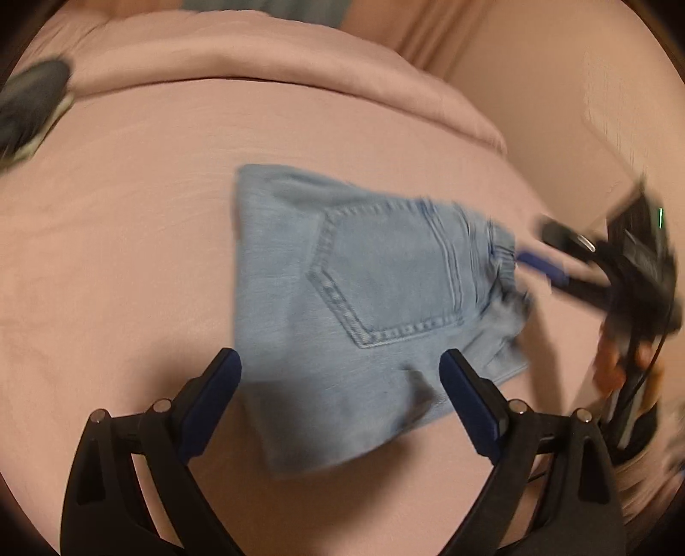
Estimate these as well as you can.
**Question:** distance from camera to the point at (251, 292)? Tell me briefly.
**Answer:** Around 0.151 metres.

**Question:** Is the separation between the point at (171, 136) and the camera under 0.1 metres?
**Answer:** no

**Question:** Let me know the depth of the point at (366, 334). Tell me briefly.
**Answer:** About 0.162 metres from the camera.

**Question:** Who is nearer to the camera, the point at (309, 120) or the point at (262, 404)? Answer in a sentence.
**Answer:** The point at (262, 404) is closer to the camera.

**Question:** Let me know whether the point at (239, 314) is farther from the camera than 0.08 metres.
**Answer:** yes

**Question:** Distance from the point at (171, 136) to the point at (251, 292)? Tell me briefly.
**Answer:** 0.220 metres

**Question:** What depth does the camera see the point at (421, 139) at? Tell me briefly.
**Answer:** Approximately 0.447 metres.

